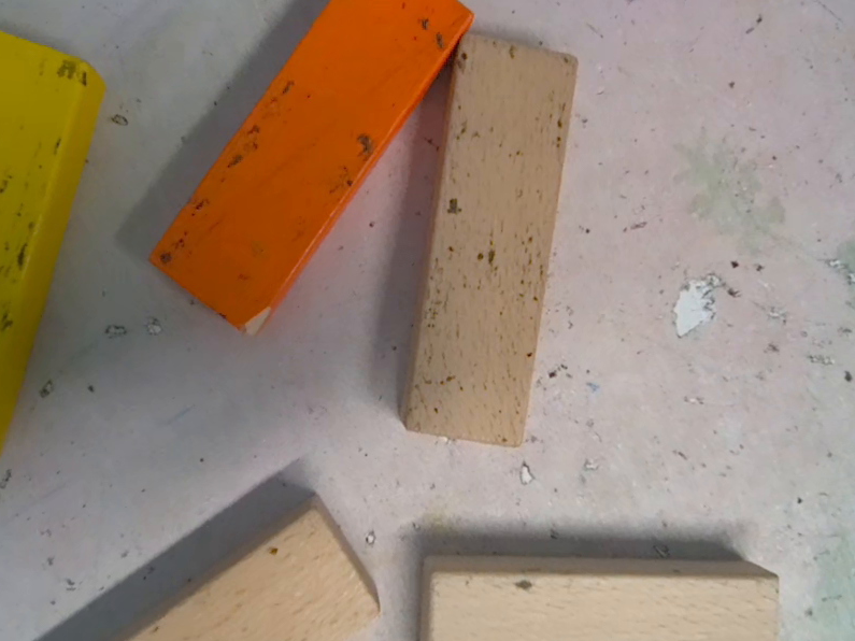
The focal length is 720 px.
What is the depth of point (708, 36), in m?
0.188
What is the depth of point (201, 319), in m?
0.178
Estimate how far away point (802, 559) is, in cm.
19.7
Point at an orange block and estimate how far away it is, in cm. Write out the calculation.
Pixel: (266, 204)
Opposite edges: (261, 98), (367, 172)
Size in the image = sqrt((367 - 261)^2 + (172 - 98)^2) = 129 px
True size ≈ 2.9 cm
Distance = focal length * true size / size in the image = 720 * 2.9 / 129 = 16.2 cm
